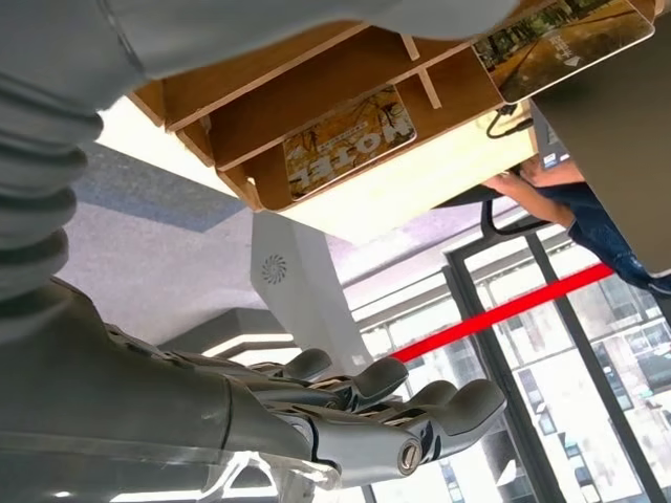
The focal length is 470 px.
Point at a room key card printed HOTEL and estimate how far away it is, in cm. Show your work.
Location: (366, 130)
Edge pixels: (286, 171), (406, 109)
Span in pixels = sqrt((406 - 286)^2 + (171 - 109)^2) = 135 px
Actual span: about 5.5 cm
Distance = focal length * actual span / span in pixels = 470 * 5.5 / 135 = 19.1 cm
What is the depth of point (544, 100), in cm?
46.6
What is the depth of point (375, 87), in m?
0.20
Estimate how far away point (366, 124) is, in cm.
18.9
